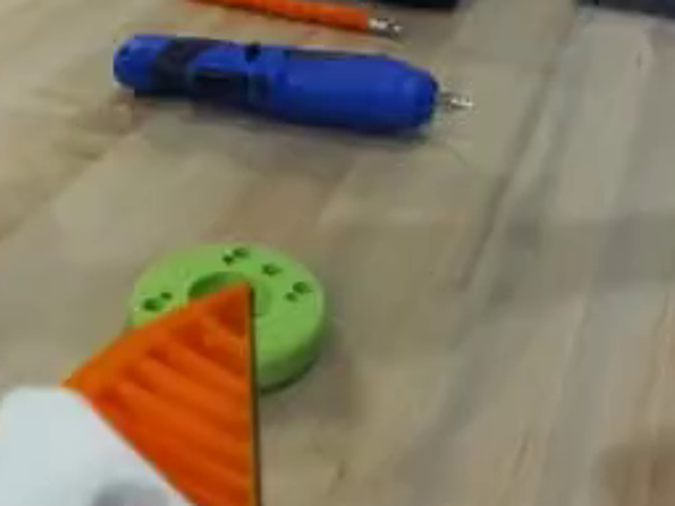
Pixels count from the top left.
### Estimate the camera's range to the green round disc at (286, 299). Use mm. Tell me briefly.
Estimated at 432 mm.

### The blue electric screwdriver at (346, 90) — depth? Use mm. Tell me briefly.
Looks like 578 mm.

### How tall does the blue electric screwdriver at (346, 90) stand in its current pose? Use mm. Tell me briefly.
It's 43 mm tall.

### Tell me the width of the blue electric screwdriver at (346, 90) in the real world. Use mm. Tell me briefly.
roughly 43 mm

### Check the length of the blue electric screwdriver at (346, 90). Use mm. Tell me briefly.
About 234 mm.

